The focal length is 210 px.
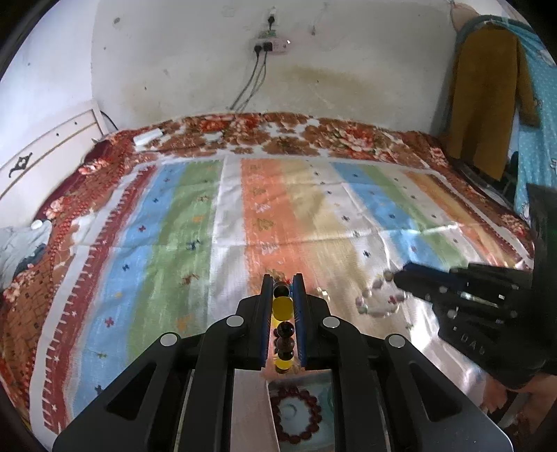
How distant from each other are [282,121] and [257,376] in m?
0.991

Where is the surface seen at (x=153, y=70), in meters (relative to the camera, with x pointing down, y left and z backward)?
(-0.779, 0.628, -0.677)

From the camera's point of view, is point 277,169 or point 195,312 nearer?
point 195,312

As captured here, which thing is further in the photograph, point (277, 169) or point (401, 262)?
point (277, 169)

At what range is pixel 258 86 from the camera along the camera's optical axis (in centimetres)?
85.4

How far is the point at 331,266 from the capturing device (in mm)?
374

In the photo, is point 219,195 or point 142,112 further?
point 142,112

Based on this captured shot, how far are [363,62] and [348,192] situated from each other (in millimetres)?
825

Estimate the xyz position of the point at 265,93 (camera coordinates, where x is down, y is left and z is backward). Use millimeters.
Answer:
(-661, 84, -884)

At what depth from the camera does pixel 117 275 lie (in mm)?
297

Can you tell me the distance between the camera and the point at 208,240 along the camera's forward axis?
1.294 ft

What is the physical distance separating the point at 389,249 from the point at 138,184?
699mm

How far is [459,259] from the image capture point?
40.3 cm

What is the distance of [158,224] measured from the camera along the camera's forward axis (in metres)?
0.413

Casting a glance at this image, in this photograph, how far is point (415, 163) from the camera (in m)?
0.905

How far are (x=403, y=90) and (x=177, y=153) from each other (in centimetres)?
124.0

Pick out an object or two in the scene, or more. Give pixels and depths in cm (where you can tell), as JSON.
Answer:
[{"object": "small ring", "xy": [322, 292]}, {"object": "tray", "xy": [320, 383], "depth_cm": 21.3}, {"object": "yellow-and-black bead bracelet", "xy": [282, 308]}, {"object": "dark red bead bracelet", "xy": [296, 419]}]

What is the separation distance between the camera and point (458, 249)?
0.434 m
